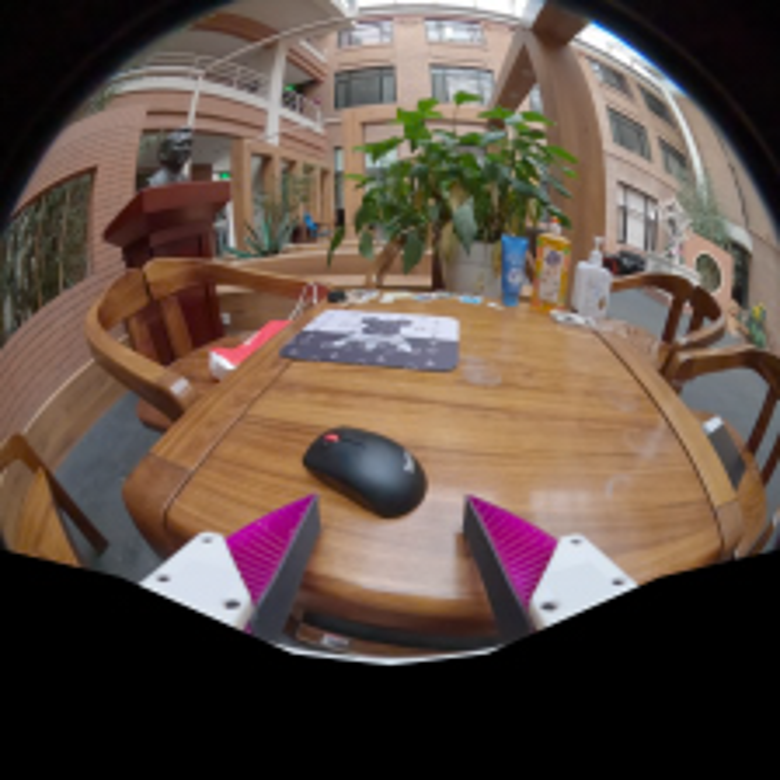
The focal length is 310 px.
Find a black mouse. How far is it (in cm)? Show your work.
Position in the image: (370, 468)
Edges: (352, 495), (384, 441)
Apparent span = sqrt((384 - 352)^2 + (495 - 441)^2) = 63 px
Physical span: about 4.6 cm
Depth = focal length * physical span / apparent span = 310 * 4.6 / 63 = 22.6 cm
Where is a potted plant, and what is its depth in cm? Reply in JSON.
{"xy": [457, 193], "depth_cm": 87.2}
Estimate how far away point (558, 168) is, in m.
1.165
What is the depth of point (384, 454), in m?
0.218
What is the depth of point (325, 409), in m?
0.314
